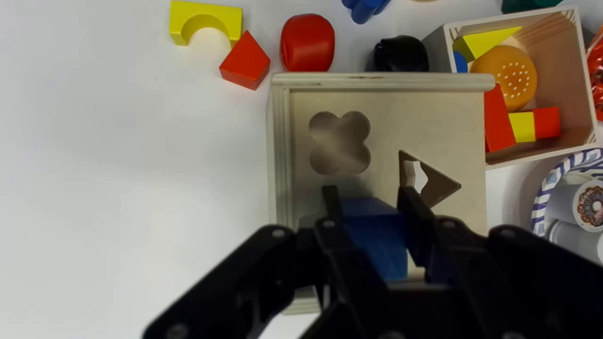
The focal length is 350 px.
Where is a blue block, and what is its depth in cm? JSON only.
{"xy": [373, 220], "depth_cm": 14.8}
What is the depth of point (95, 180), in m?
0.312
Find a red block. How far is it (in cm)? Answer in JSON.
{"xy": [246, 65], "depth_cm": 29.3}
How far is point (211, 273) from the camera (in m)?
0.100
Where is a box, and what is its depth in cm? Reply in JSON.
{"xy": [547, 38], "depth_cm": 34.2}
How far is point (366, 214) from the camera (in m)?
0.151
